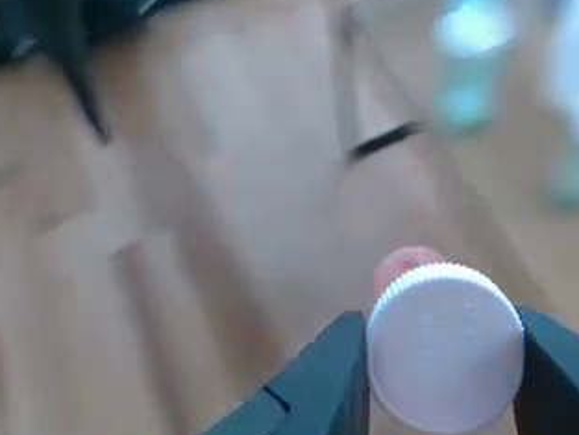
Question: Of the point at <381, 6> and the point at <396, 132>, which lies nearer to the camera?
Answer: The point at <381, 6> sits closer.

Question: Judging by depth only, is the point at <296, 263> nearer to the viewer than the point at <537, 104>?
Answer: no

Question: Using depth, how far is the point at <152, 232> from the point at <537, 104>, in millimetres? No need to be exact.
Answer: roughly 295 mm

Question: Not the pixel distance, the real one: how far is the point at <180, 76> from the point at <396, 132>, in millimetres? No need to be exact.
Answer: I get 196 mm.

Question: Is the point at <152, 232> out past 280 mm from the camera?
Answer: yes

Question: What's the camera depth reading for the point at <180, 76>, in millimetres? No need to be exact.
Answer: About 541 mm from the camera.

